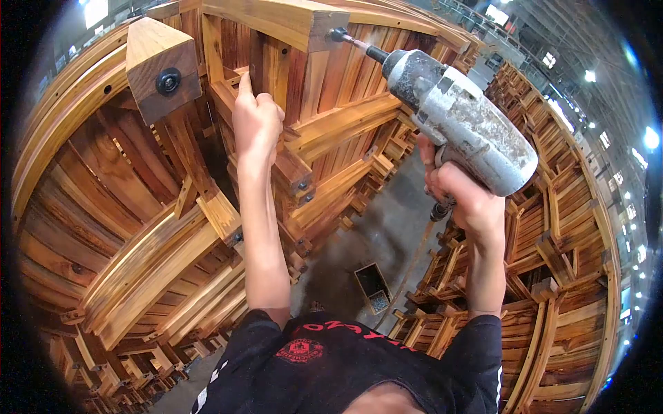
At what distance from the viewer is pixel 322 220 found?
1.037 meters

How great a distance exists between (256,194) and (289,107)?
216 mm

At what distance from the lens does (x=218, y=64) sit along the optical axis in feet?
1.362

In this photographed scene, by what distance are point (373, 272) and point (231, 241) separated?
4.414 ft

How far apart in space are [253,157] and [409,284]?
5.456 ft

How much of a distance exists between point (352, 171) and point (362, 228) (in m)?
1.013

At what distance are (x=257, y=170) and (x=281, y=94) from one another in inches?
5.00

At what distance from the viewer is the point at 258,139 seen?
0.209 metres

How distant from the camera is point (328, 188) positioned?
729 mm

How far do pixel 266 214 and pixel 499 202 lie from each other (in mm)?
256

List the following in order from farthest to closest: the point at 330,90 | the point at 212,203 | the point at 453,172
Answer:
the point at 330,90 > the point at 212,203 > the point at 453,172

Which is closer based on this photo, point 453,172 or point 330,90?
point 453,172

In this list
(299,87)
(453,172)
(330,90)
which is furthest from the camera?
(330,90)

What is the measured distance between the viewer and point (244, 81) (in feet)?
0.781

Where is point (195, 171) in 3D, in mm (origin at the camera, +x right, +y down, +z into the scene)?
(-186, -39, 232)

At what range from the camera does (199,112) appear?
0.708 metres

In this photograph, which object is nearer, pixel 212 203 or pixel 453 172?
pixel 453 172

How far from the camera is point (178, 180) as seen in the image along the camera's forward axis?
0.873 ft

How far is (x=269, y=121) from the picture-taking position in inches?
8.48

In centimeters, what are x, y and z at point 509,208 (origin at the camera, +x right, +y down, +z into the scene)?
(105.6, 4.2, 98.5)

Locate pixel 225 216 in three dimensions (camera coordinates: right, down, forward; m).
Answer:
(-0.170, 0.023, 0.289)

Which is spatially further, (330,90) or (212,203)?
(330,90)

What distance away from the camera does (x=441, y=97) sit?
11.0 centimetres
